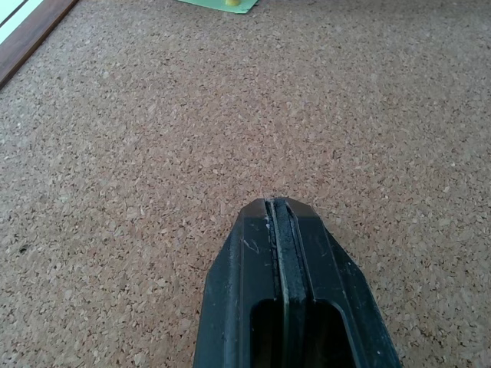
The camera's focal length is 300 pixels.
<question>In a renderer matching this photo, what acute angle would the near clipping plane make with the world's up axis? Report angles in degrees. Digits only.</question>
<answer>61</answer>
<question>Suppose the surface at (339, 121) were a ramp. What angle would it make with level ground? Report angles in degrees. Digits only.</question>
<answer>0</answer>
